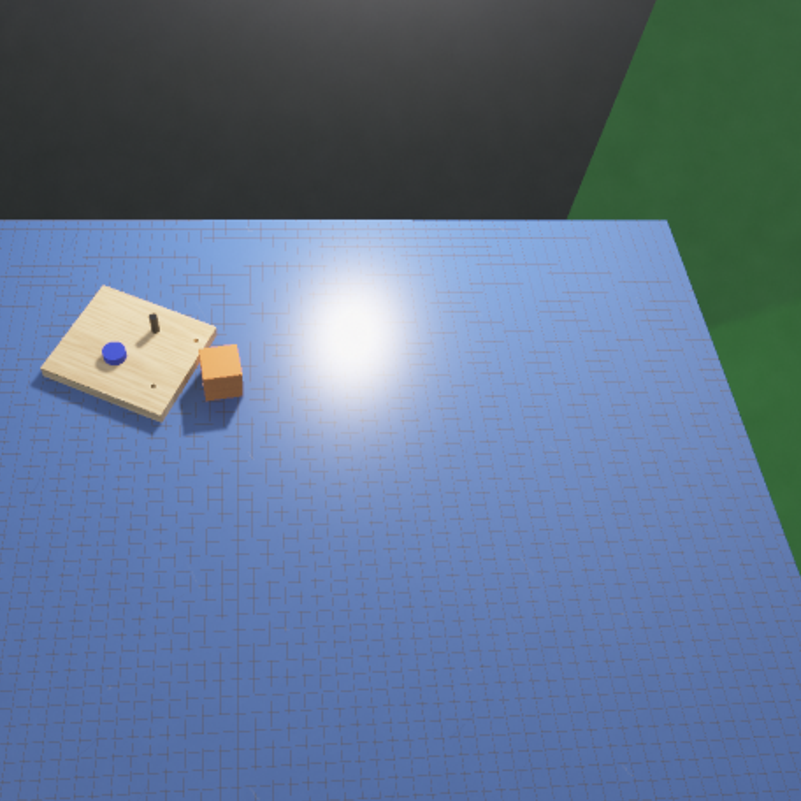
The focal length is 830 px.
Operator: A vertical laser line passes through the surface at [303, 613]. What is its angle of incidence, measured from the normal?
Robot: Roughly 0 degrees
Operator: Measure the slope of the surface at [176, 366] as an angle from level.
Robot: Roughly 1 degree
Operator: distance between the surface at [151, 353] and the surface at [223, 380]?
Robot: Roughly 0.100 m
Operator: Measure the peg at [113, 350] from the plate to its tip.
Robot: Roughly 0.011 m
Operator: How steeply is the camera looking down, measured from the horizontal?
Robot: Roughly 56 degrees
